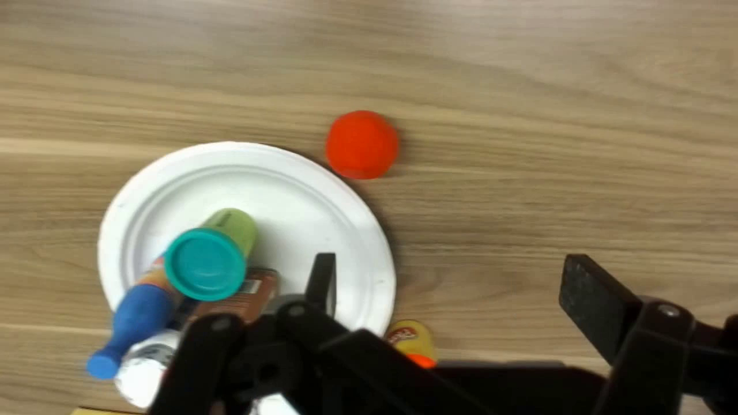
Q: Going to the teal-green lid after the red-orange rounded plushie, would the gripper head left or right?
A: left
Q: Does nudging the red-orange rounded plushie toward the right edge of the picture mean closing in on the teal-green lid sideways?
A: no
